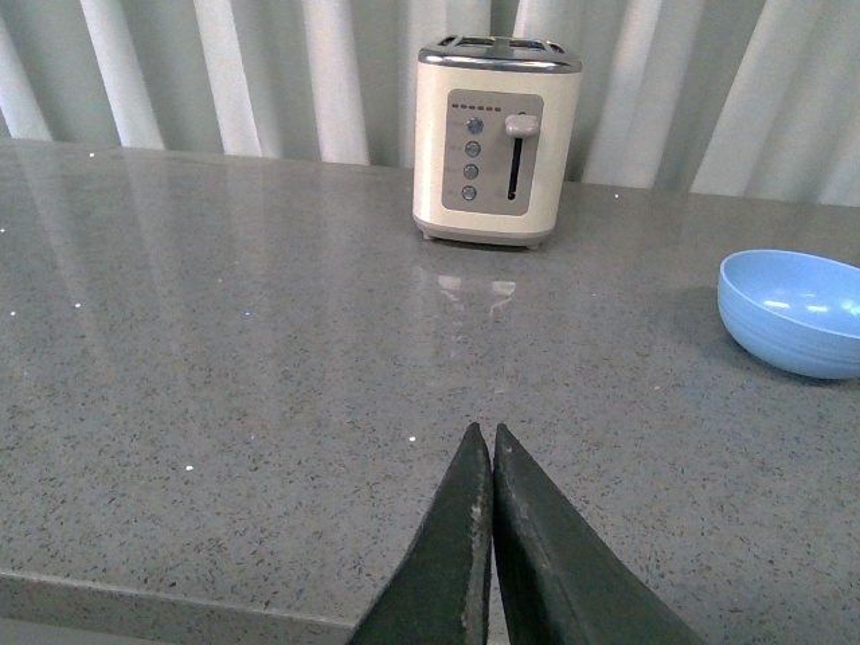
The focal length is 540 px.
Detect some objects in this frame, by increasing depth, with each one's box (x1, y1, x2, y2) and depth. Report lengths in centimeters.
blue bowl: [718, 250, 860, 379], 42.9 cm
cream toaster: [413, 36, 582, 247], 47.5 cm
white curtain: [0, 0, 860, 206], 68.6 cm

